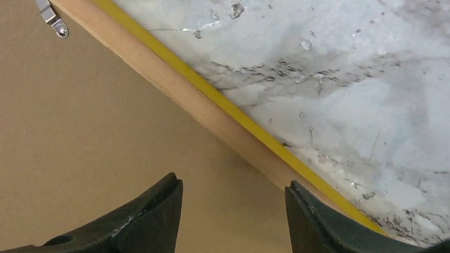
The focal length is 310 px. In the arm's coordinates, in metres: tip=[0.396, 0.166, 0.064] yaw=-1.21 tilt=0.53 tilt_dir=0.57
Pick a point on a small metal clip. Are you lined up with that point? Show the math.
Small metal clip: at (48, 14)
Going straight down, the gripper lands at: (242, 159)
Offset right in the picture ≈ -0.108 m
Offset up in the picture ≈ 0.083 m
Picture right, in the arm's axes = (cos(yaw), sin(yaw)) = (cos(-1.21), sin(-1.21)) = (0.353, -0.936)
Picture up, in the arm's axes = (-sin(yaw), cos(yaw)) = (0.936, 0.353)
Move = offset right × picture right + offset up × picture up = -0.108 × (0.353, -0.936) + 0.083 × (0.936, 0.353) = (0.040, 0.130) m
Goal = tip + move = (0.396, 0.166) + (0.040, 0.130) = (0.436, 0.296) m
Length of the move = √(0.040² + 0.130²) = 0.136 m
Lined up (within 0.02 m)? 0.136 ≥ 0.02, so no
